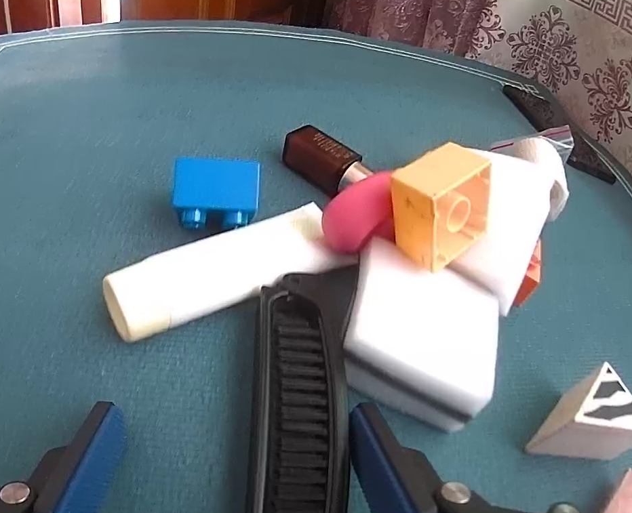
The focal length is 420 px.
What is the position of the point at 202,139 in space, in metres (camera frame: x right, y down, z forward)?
(-0.061, -0.066, 0.220)

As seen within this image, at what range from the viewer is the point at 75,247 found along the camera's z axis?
15.0 centimetres

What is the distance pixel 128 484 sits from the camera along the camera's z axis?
0.313 feet

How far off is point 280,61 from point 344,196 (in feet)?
0.784

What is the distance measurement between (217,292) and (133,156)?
112 mm

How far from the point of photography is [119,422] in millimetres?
101

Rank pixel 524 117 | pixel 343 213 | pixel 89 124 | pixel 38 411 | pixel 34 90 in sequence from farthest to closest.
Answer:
pixel 524 117, pixel 34 90, pixel 89 124, pixel 343 213, pixel 38 411

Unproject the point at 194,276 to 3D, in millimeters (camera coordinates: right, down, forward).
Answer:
(-39, 6, 129)

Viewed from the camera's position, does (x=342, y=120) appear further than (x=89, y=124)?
Yes

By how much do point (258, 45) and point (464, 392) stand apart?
349 mm

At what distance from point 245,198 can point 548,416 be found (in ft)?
0.491

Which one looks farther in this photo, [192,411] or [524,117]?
[524,117]

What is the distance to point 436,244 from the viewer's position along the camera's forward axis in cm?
13.3

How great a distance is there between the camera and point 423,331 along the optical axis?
0.125m

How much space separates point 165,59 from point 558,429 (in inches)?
13.85

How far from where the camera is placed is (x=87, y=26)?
1.188 feet

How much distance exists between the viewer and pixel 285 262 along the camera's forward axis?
14.9 cm

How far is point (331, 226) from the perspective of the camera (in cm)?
14.9

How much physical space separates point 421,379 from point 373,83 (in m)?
0.284

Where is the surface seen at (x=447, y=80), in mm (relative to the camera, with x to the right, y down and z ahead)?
(145, -186, 399)

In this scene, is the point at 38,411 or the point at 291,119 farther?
the point at 291,119

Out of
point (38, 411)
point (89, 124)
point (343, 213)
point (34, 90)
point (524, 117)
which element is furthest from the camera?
point (524, 117)

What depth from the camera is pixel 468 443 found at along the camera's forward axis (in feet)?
0.426
